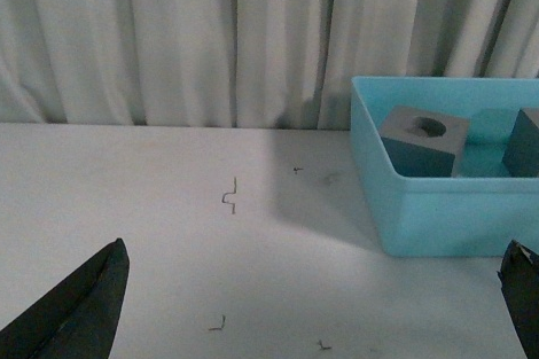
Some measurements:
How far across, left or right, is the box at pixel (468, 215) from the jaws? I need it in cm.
right by 18.1
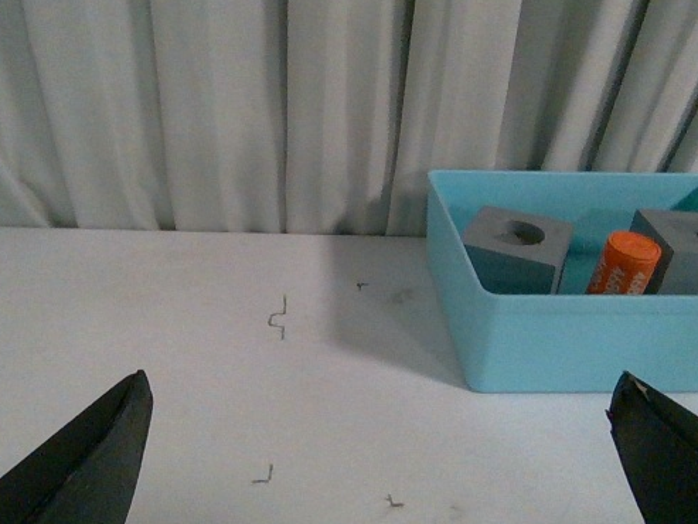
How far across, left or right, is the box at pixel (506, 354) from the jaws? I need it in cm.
right by 13.5
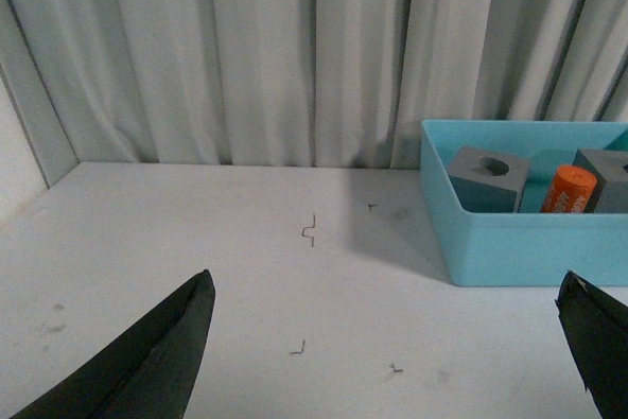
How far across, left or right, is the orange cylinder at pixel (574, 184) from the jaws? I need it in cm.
right by 25.4
